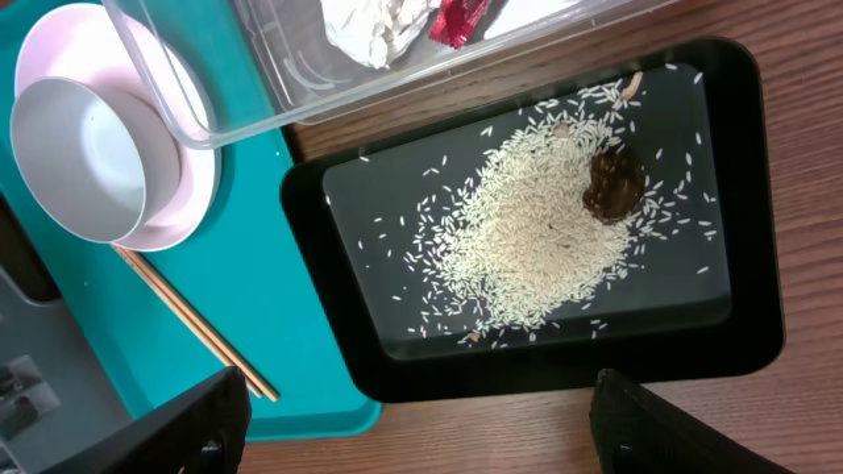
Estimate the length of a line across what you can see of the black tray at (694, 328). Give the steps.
Actual span ≈ 27.6 cm
Opposite edges: (332, 326), (768, 192)
Span in pixels = √((768 − 332)² + (326 − 192)²) = 456 px
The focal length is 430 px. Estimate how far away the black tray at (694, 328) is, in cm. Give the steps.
Distance from the camera = focal length × actual span / span in pixels = 430 × 27.6 / 456 = 26.0 cm
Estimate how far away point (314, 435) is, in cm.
39.3
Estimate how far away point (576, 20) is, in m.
0.24
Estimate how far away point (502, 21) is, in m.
0.25
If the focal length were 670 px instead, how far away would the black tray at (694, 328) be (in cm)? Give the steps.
Distance from the camera = focal length × actual span / span in pixels = 670 × 27.6 / 456 = 40.6 cm
